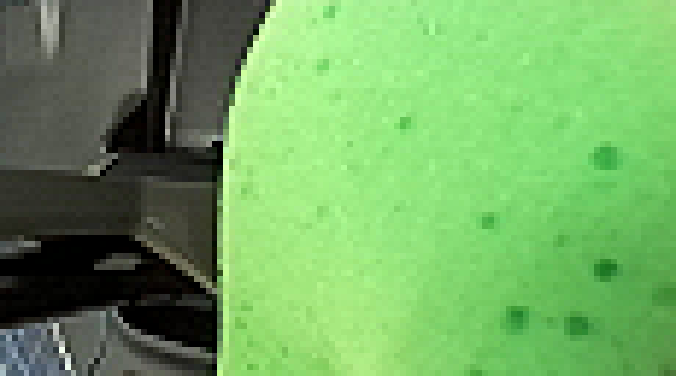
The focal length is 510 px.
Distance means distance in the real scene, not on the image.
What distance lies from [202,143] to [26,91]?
0.717ft

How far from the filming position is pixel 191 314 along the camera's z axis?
0.478 metres

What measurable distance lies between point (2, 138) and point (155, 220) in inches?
15.54

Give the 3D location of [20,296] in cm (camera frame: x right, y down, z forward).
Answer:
(-14.7, 5.0, 23.6)

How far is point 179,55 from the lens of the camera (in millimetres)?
518

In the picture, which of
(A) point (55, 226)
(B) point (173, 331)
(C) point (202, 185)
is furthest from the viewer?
(B) point (173, 331)

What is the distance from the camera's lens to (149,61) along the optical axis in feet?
1.629

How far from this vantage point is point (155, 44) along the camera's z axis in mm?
501

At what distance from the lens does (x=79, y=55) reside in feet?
1.739

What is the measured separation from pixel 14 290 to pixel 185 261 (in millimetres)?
93

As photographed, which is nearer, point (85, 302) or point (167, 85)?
point (85, 302)

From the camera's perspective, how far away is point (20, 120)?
0.560 m

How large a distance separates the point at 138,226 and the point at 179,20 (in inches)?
12.12

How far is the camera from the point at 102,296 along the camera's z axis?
0.277 meters

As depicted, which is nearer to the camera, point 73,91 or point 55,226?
point 55,226

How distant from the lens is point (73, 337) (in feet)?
1.721

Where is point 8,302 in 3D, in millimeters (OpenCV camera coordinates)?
(-148, 52, 229)
